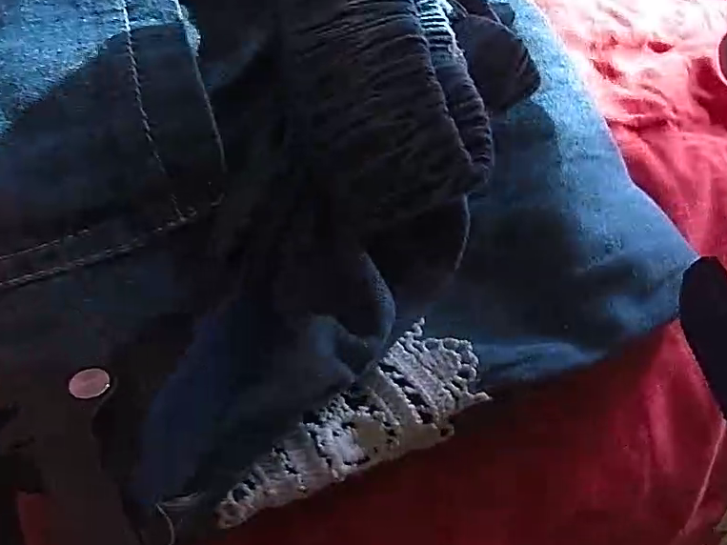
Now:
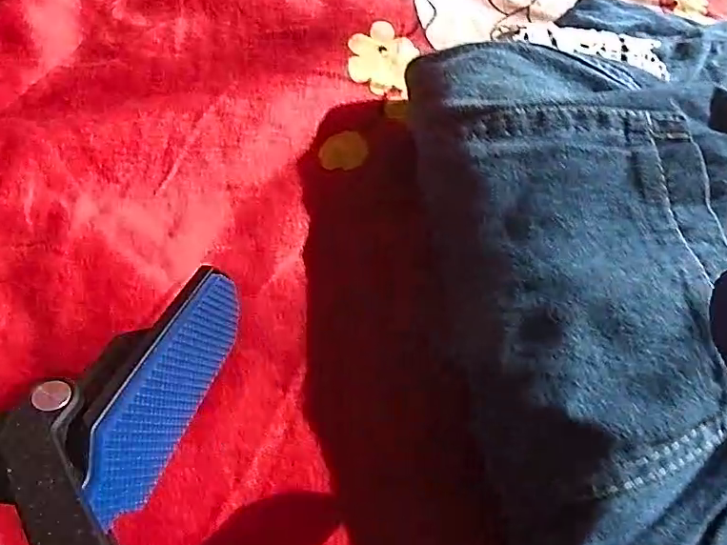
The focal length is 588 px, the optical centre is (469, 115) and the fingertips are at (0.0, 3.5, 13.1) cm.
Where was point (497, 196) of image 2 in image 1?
out of view
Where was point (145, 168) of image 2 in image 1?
out of view
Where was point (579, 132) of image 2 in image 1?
out of view
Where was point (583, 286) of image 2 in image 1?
out of view
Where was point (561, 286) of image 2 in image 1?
out of view
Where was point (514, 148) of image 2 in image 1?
out of view
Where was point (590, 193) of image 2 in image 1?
out of view
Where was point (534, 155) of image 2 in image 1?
out of view
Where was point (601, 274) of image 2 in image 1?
[15, 55]
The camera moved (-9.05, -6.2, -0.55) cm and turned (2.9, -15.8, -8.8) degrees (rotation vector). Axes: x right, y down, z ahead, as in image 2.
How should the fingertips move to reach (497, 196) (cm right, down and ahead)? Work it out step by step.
In image 1: out of view, so can't triangulate
Estimated depth: about 14.4 cm
Right of the camera = (x - centre x) * depth / focal length = (497 - 469) * 14.4 / 588 = 0.7 cm
Down from the camera = (y - centre y) * depth / focal length = (196 - 115) * 14.4 / 588 = 2.0 cm
From the fingertips = (right, down, depth) - fingertips = (0.7, 2.0, 14.4) - (0.0, 3.5, 13.1) = (0.7, -1.5, 1.3) cm
Would the fingertips close on that exact spot? no
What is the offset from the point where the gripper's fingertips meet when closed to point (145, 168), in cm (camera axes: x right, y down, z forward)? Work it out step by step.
In image 1: out of view, so can't triangulate
Estimated depth: about 15.9 cm
Right of the camera: about -9.9 cm
Down from the camera: about 1.6 cm
From the fingertips = (right, down, depth) - fingertips = (-9.9, 1.6, 15.9) - (0.0, 3.5, 13.1) = (-9.9, -1.9, 2.8) cm
Would the fingertips close on that exact spot? no
